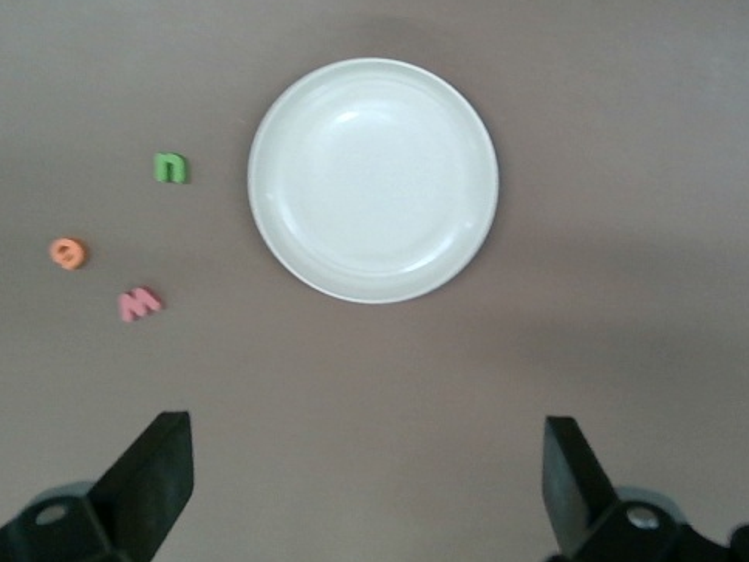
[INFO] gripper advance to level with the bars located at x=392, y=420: not in frame
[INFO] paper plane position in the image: no paper plane in view
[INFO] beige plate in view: 1
